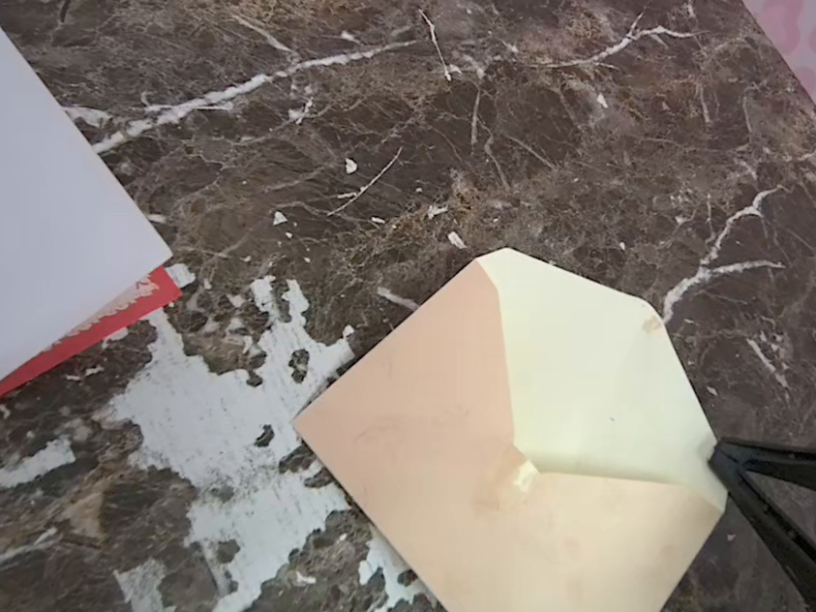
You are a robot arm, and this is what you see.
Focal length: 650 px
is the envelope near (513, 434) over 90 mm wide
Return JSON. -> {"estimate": true}
